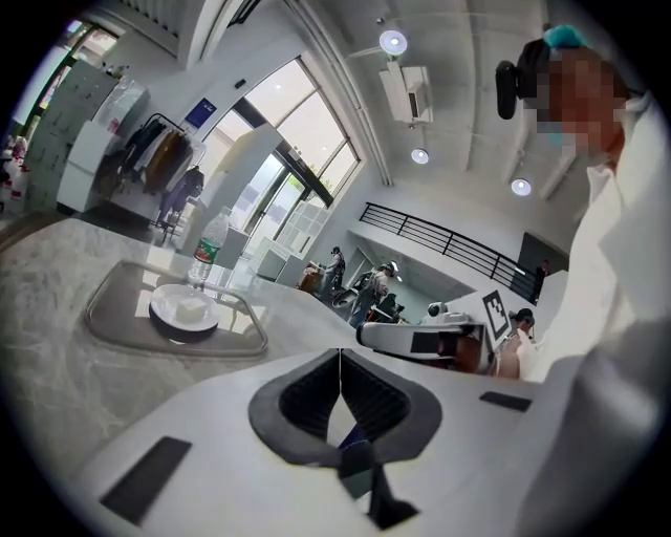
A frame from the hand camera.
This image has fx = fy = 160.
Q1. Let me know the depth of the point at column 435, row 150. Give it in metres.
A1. 3.993 m

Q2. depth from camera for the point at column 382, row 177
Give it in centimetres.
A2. 538.6 cm

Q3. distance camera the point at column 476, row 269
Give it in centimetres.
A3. 356.9 cm

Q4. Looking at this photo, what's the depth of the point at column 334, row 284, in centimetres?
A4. 431.0 cm

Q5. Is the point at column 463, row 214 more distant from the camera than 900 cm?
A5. No

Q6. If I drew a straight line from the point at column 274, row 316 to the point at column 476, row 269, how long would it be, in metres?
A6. 5.120 m

